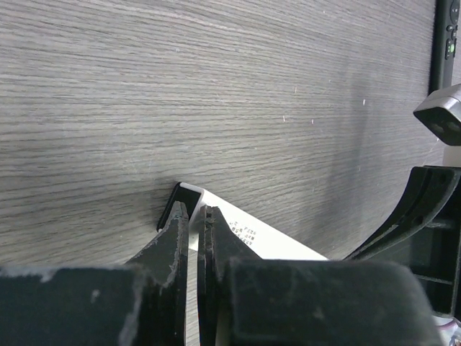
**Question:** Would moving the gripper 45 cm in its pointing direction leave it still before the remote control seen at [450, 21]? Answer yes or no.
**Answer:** no

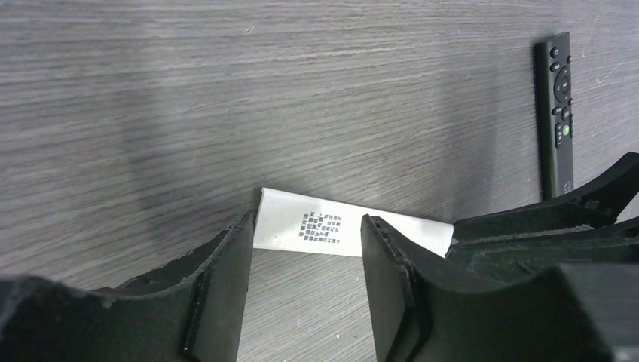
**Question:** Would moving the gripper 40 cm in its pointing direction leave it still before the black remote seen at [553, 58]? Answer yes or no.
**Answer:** no

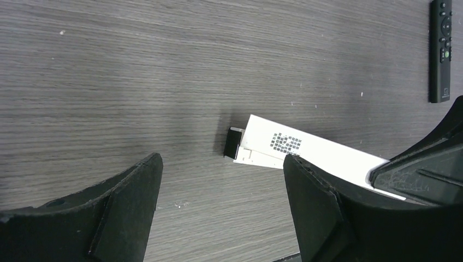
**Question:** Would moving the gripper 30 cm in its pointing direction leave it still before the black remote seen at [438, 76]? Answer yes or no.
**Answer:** no

